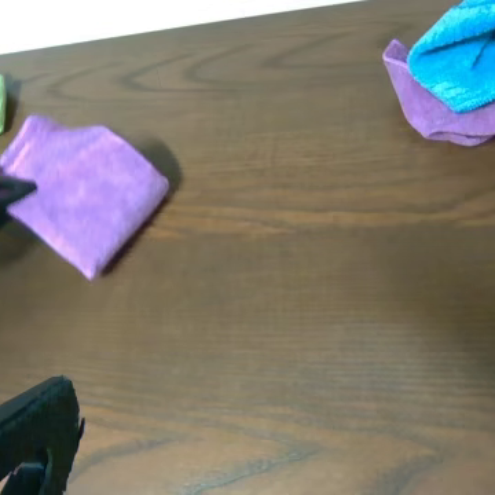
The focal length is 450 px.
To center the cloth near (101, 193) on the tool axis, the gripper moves 177 millimeters to the left and 59 millimeters down.
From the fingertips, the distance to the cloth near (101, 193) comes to 381 millimeters.
